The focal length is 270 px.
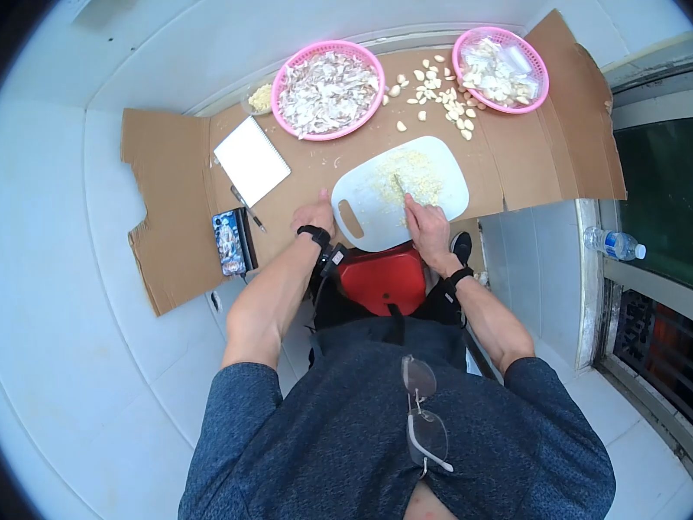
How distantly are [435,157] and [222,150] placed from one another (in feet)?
1.794

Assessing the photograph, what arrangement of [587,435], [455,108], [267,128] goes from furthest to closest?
[267,128] > [455,108] > [587,435]

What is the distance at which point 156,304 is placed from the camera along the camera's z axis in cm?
44.1

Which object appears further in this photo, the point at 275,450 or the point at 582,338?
the point at 582,338

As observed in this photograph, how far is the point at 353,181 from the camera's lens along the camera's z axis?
1.998 feet

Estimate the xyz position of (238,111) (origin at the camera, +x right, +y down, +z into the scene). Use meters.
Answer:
(-0.298, -0.402, 0.599)

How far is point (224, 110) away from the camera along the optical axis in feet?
1.937

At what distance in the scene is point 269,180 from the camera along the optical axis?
0.623 metres

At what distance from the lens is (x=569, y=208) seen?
1.744 ft

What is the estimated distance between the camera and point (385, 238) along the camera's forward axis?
0.626 m

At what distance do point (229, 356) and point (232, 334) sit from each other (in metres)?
0.031

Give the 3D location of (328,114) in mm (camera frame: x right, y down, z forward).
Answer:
(-41, -307, 503)

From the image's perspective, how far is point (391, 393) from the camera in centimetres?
26.4

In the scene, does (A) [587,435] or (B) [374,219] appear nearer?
(A) [587,435]

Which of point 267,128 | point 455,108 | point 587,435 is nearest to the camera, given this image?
point 587,435

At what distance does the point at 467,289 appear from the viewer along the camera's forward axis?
48.0cm

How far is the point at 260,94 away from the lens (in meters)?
0.552

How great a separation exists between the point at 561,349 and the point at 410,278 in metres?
0.644

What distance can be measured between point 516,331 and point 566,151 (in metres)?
0.502

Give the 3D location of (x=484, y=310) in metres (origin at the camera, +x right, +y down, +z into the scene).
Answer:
(0.250, 0.091, 0.432)

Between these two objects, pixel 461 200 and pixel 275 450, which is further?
pixel 461 200

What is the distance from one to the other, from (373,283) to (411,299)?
0.515 feet

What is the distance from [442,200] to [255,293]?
465 millimetres
